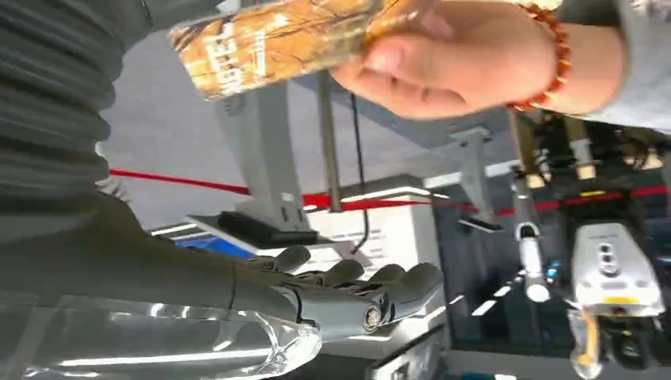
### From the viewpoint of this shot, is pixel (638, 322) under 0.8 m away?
No.

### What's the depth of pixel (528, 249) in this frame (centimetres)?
165.5 cm.

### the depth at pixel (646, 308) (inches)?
53.8 in.

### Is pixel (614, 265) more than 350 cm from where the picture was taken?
No.

